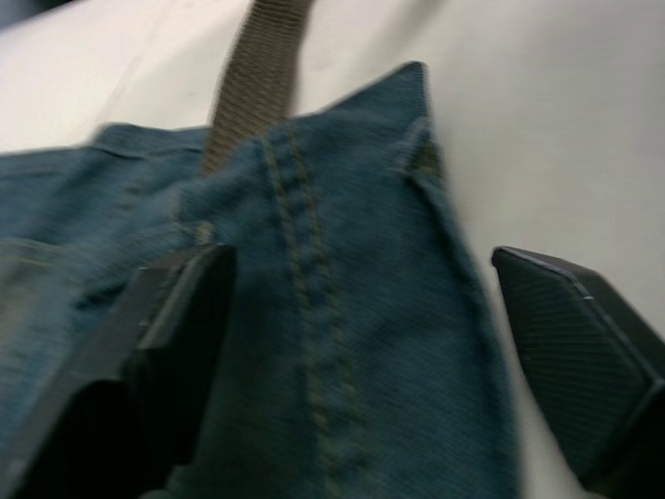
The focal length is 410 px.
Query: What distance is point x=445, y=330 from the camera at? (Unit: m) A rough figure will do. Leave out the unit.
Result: 0.09
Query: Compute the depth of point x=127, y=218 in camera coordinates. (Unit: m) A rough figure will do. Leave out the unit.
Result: 0.14
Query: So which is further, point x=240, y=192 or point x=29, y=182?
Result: point x=29, y=182
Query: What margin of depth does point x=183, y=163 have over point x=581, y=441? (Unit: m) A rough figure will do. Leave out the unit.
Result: 0.09
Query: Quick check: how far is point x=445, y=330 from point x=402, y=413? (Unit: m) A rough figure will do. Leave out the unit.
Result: 0.02
